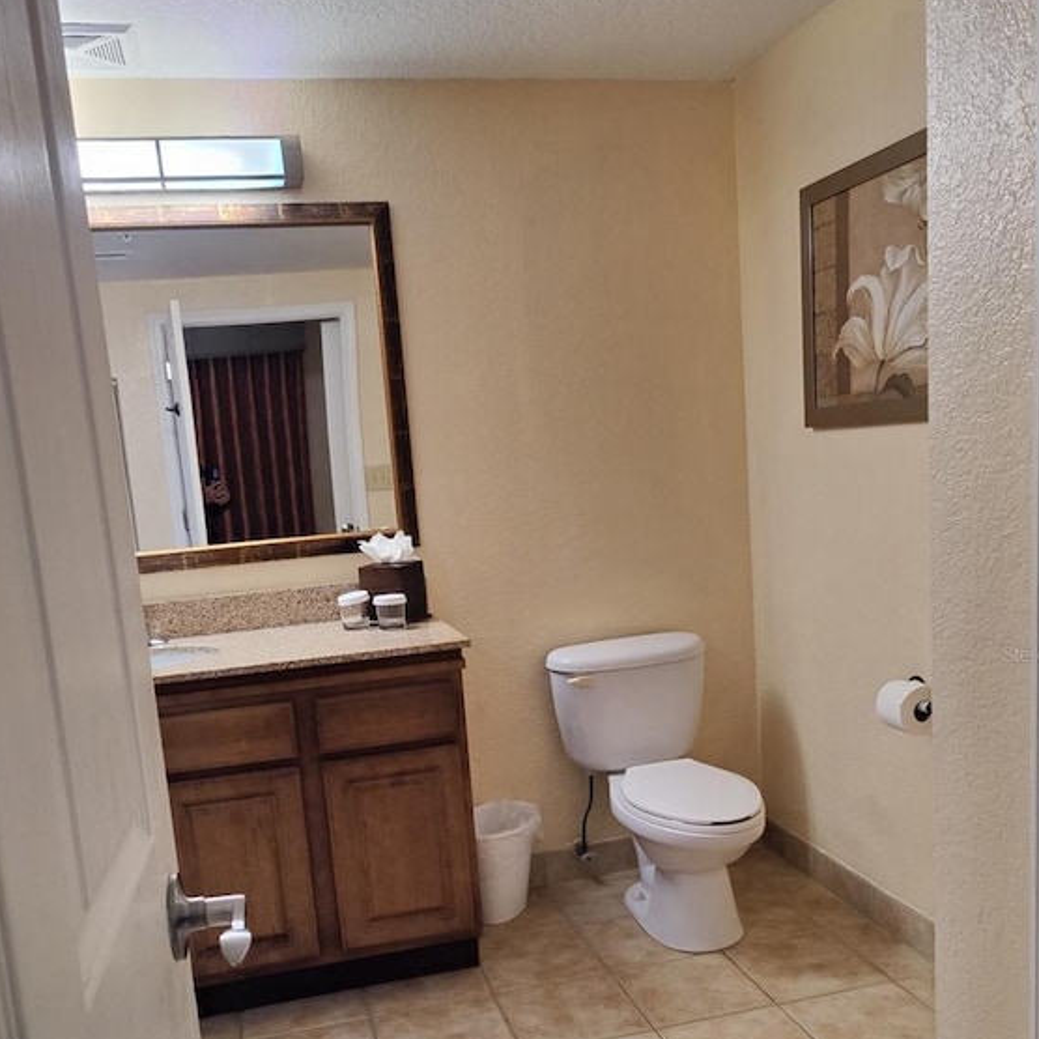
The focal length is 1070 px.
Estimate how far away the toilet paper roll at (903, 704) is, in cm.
231.8
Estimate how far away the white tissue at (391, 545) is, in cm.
295.3
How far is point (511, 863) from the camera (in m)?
3.072
